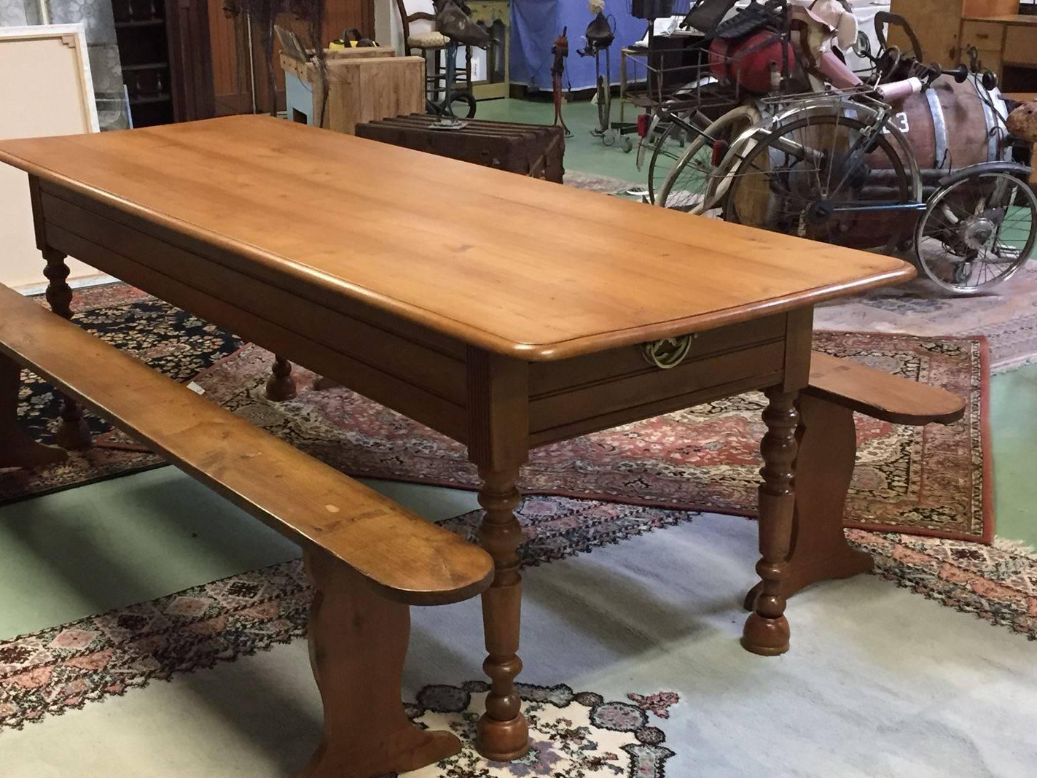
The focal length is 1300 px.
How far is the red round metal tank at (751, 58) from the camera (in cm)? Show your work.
Endpoints: (708, 62), (795, 62)
True span ≈ 35.2 cm
Span in pixels = 795 - 708 = 87 px
Depth = focal length × true span / span in pixels = 1300 × 35.2 / 87 = 526.0 cm
